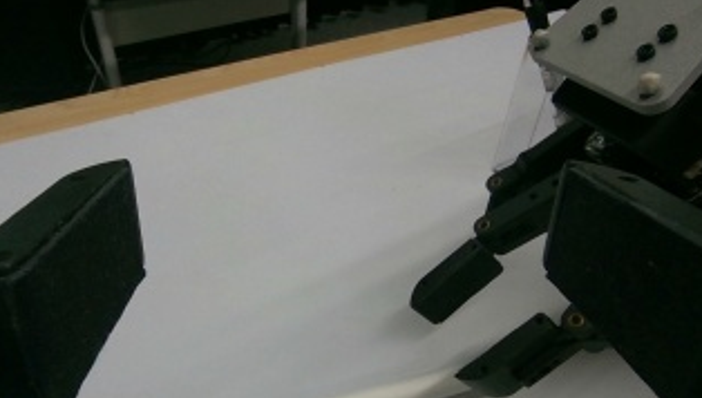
[request] Give me the range from the camera to the point at (343, 88).
[reply] 47.9 centimeters
[request] Less than 20 centimeters between the lens and the point at (354, 137)? Write 1 for yes and 0 for no.
[reply] 0
[request] How far back from the lens is the point at (660, 130)?
[reply] 15.5 centimeters
[request] Which object, the point at (206, 97) or the point at (21, 74), has more distance to the camera?
[reply] the point at (21, 74)
[request] Can you tell how far the point at (285, 162) is from the camera?
[reply] 37.1 centimeters
[request] Find the distance between the point at (633, 378) and the camera.
[reply] 24.3 centimeters
[request] Compute the norm of the vector from the point at (660, 130) to the point at (633, 378).
[reply] 14.5 centimeters
